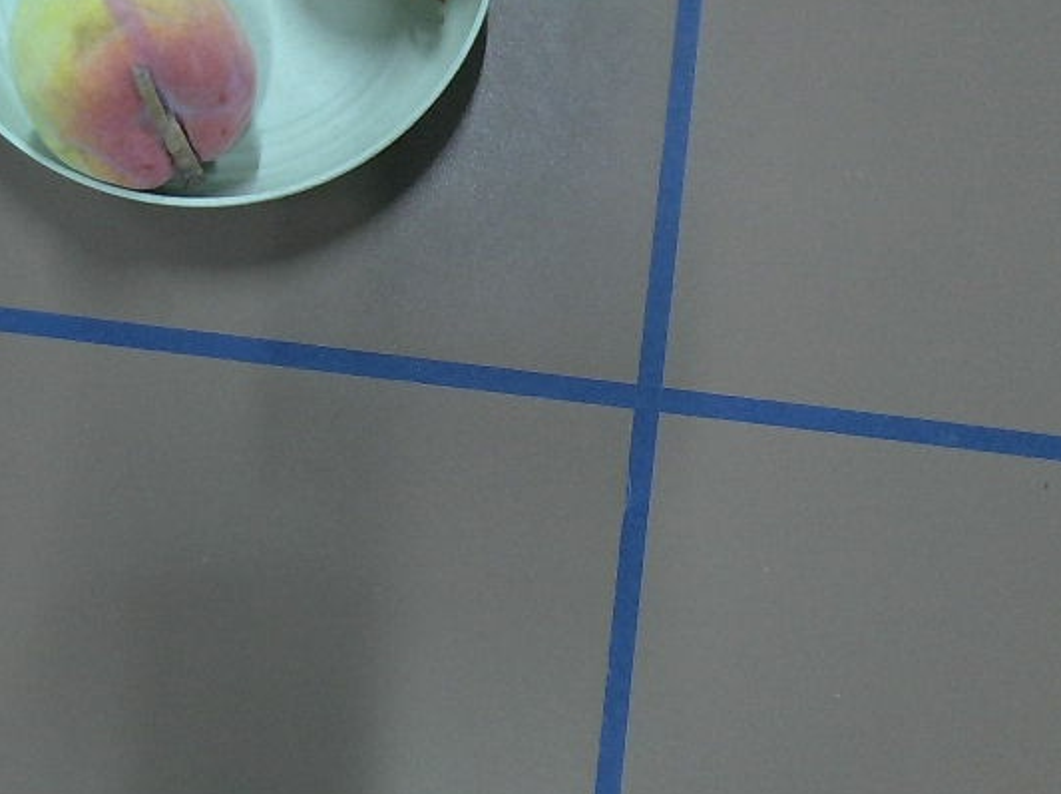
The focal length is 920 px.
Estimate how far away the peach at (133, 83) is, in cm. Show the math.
Real size ≈ 8.0 cm
Endpoints: (16, 83), (255, 83)
Size in pixels = 255 - 16 = 239 px
Distance = focal length * real size / size in pixels = 920 * 8.0 / 239 = 30.8 cm
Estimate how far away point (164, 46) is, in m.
0.30
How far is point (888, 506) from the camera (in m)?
0.37
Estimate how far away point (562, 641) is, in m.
0.36
